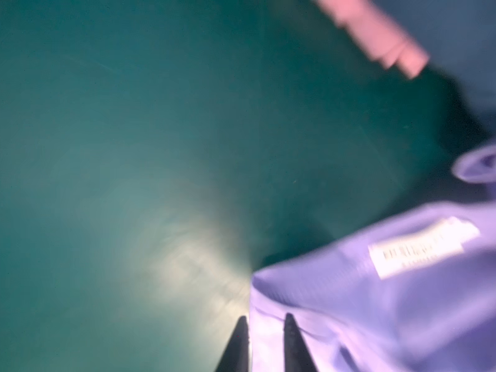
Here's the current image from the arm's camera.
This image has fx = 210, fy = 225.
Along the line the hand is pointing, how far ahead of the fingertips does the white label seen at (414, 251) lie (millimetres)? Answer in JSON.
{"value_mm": 30}
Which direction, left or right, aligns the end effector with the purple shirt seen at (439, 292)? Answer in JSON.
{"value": "right"}
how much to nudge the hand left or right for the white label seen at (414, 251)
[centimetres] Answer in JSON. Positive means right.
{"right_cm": 8.7}
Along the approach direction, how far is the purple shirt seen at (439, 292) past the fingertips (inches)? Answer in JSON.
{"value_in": 0.8}
